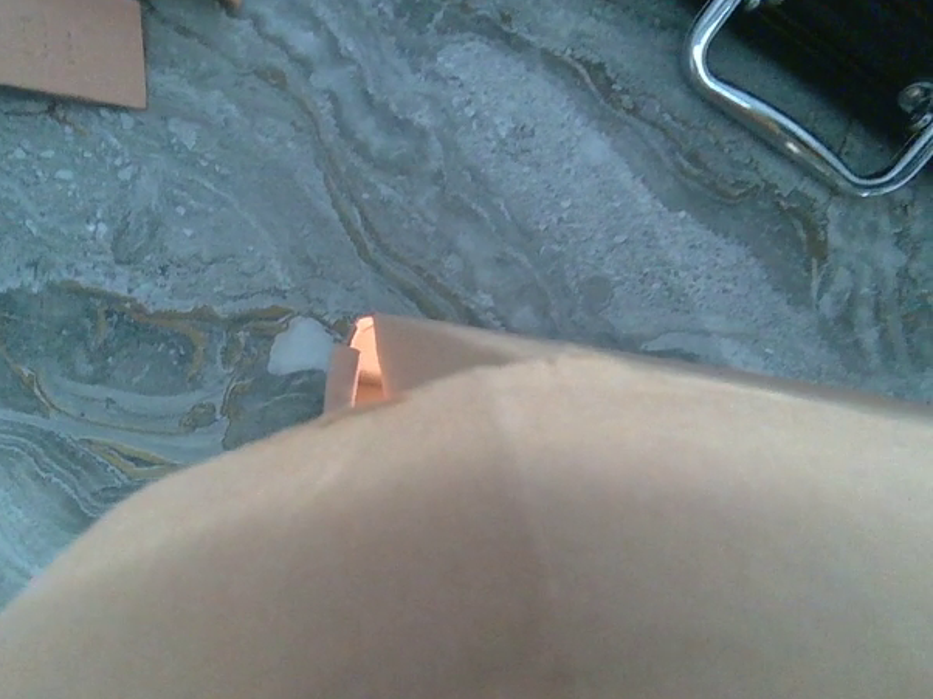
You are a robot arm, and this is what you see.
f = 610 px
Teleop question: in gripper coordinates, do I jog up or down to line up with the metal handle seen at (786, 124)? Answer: up
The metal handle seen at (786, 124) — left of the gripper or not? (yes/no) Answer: no
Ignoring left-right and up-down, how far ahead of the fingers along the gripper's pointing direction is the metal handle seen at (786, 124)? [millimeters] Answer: 183 millimeters
